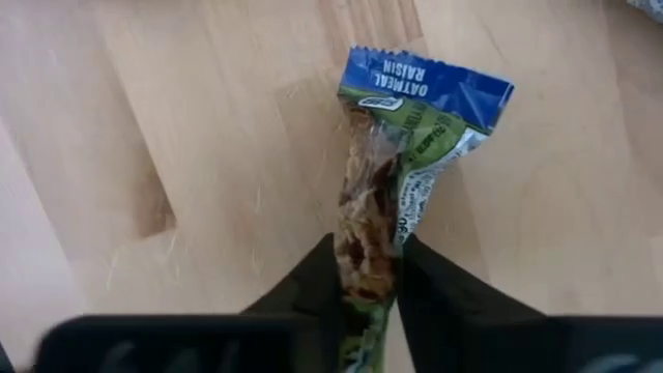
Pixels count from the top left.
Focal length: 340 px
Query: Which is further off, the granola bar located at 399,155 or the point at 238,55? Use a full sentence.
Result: Seen from the camera, of the granola bar located at 399,155 and the point at 238,55 the further one is the point at 238,55.
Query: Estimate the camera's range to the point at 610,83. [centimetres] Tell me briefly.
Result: The point at 610,83 is at a depth of 9.0cm.
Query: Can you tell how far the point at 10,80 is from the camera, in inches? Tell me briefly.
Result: Measured from the camera, the point at 10,80 is 4.2in away.
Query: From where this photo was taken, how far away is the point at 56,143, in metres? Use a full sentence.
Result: The point at 56,143 has a depth from the camera of 0.109m.
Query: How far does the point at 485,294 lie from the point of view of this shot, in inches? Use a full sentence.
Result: The range from the camera to the point at 485,294 is 2.5in.
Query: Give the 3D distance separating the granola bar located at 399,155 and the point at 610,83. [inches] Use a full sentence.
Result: The Euclidean distance from the granola bar located at 399,155 to the point at 610,83 measures 2.6in.
